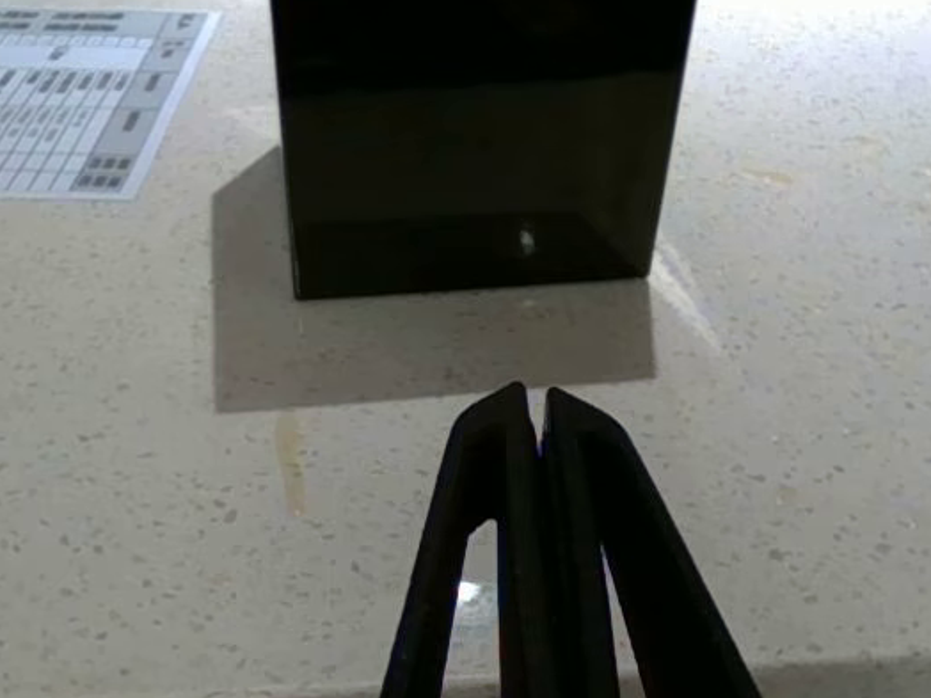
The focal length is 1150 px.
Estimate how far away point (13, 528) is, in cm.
33.7
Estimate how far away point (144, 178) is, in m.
0.491
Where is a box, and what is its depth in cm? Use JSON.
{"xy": [487, 50], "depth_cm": 37.0}
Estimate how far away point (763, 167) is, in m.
0.506
